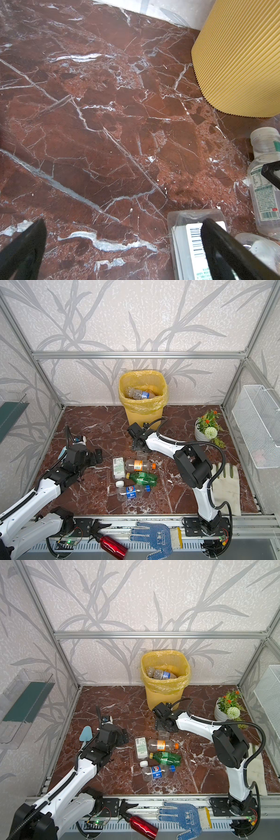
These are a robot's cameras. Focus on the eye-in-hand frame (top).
the green-white labelled bottle seen at (266, 194) left-right relation to gripper: Right
the green-white labelled bottle seen at (266, 194) z-depth: 8.8 in
